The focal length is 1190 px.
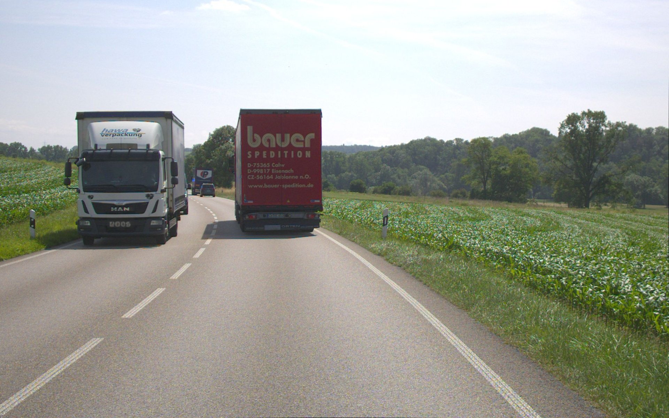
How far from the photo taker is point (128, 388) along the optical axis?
900cm

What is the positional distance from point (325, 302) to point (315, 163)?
68.8ft

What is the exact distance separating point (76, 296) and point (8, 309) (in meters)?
1.80

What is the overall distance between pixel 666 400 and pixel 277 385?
2869 mm

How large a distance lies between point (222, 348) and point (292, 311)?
3.32 m

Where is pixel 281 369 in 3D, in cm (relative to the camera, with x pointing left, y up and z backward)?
(43, -138, -1008)

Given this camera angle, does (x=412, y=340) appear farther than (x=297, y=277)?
No

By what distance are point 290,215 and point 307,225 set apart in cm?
62

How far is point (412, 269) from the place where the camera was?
2196 cm

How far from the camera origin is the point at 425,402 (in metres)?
8.55

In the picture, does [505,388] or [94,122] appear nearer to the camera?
[505,388]

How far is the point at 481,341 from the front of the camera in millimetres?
11930

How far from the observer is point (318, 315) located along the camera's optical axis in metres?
14.2

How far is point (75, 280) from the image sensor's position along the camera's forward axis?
19.2 meters

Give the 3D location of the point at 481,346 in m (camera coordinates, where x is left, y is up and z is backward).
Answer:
(-1.43, -1.35, -11.52)

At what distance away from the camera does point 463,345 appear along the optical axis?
37.9 ft

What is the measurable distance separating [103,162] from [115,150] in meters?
0.73

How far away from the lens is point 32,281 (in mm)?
19091

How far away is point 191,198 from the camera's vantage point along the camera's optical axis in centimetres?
3545

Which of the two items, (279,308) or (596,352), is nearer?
(596,352)

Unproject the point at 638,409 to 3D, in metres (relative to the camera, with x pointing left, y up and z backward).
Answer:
(-2.04, -1.36, -7.97)

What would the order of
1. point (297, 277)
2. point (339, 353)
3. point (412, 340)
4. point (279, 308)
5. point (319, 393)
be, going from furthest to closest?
1. point (297, 277)
2. point (279, 308)
3. point (412, 340)
4. point (339, 353)
5. point (319, 393)

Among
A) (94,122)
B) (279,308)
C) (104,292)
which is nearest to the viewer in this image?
(279,308)
